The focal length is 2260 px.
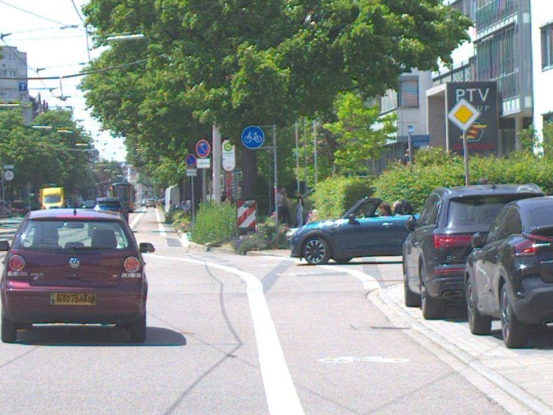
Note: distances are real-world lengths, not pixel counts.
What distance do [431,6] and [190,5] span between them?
263 inches

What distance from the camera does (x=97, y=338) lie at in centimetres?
2510

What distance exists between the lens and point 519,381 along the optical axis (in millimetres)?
19197

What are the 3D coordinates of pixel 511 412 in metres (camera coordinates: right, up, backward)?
(1.75, -1.52, -16.87)

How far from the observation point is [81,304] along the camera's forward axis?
23.8 m

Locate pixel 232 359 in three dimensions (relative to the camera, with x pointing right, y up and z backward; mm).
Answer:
(-432, -1488, -22117)

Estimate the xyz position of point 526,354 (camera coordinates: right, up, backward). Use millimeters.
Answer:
(2489, -1446, -22423)

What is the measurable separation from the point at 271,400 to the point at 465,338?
7.68 meters

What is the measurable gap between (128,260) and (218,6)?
37209mm

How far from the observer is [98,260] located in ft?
78.6

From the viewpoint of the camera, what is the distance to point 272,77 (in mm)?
58938

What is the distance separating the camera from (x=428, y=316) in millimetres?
29747

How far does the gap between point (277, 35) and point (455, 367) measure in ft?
162

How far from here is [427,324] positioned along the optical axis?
28.7 meters

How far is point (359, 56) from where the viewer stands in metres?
60.6

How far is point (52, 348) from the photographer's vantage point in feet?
77.5
